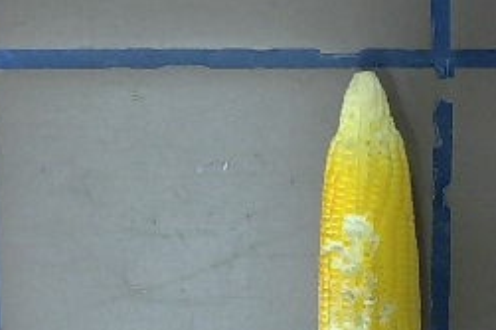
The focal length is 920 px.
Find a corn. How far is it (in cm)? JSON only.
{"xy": [366, 301], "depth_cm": 44.3}
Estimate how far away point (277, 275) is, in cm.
48.7
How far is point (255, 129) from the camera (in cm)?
47.6
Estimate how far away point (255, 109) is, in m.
0.475
